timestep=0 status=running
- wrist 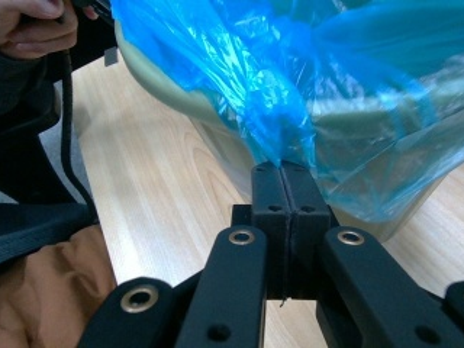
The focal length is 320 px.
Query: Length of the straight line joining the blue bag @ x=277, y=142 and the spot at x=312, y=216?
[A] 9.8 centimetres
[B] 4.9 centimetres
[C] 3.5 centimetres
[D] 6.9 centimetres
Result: C
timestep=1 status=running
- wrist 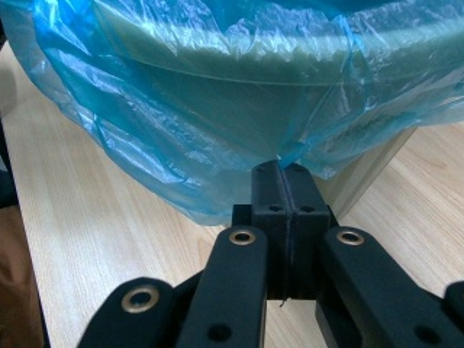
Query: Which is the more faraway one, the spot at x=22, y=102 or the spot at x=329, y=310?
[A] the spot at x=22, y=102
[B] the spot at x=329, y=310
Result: A
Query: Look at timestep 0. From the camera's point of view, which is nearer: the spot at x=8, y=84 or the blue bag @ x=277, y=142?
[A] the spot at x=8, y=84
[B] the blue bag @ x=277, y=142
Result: B
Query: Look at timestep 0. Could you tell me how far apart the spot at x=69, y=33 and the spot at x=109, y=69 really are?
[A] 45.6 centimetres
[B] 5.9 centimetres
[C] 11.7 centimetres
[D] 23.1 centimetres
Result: D
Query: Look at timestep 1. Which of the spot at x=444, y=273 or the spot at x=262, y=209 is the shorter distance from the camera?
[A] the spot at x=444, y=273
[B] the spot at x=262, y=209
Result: B
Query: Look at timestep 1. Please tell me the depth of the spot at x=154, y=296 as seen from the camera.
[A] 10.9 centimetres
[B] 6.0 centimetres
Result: B
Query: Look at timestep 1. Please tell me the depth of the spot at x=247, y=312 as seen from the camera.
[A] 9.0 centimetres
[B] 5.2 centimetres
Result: B
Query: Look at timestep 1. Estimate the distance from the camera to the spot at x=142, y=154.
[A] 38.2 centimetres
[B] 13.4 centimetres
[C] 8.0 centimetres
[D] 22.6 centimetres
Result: B
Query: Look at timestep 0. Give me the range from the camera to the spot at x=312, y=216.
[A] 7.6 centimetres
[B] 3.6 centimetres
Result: A
